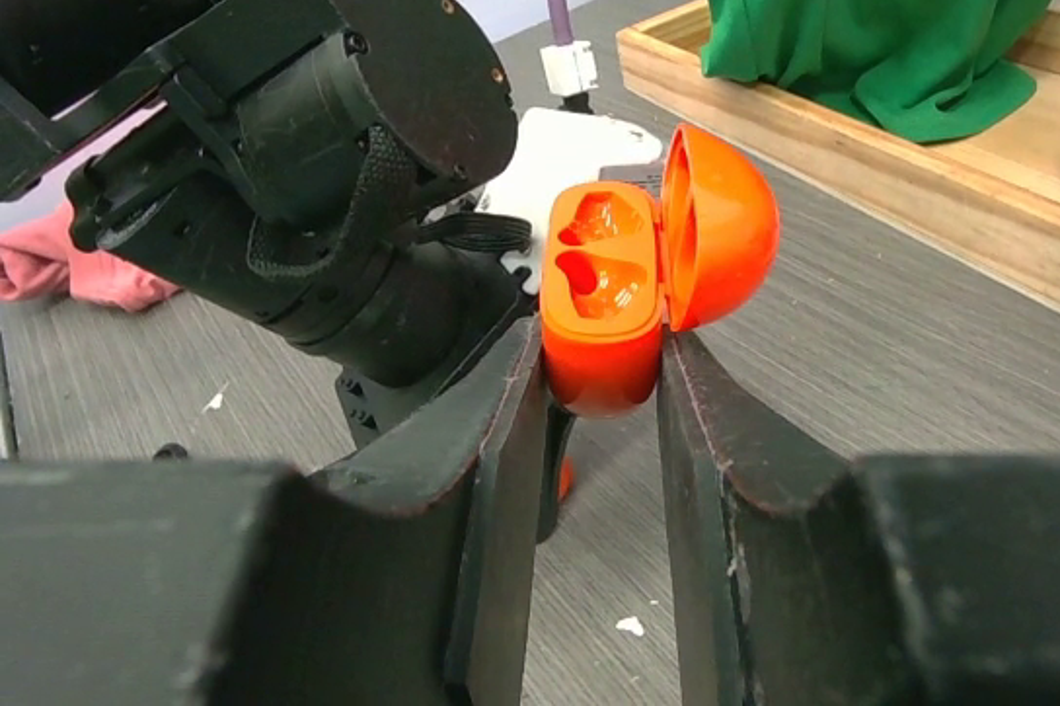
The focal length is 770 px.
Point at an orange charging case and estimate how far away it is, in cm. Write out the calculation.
Position in the image: (620, 281)
Endpoints: (544, 356), (744, 156)
Apparent span = sqrt((744 - 544)**2 + (356 - 156)**2) = 283 px
Physical span ~ 4.7 cm
Depth = focal length * physical span / apparent span = 770 * 4.7 / 283 = 12.8 cm
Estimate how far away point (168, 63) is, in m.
0.180
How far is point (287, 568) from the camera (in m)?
0.041
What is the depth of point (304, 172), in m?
0.186
